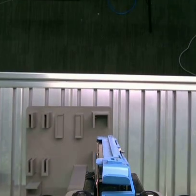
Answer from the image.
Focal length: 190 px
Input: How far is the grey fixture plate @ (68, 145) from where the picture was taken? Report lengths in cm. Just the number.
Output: 45.6
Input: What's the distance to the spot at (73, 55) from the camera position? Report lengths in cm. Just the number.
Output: 130.4
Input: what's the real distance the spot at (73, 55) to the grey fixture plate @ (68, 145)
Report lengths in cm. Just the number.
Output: 94.3
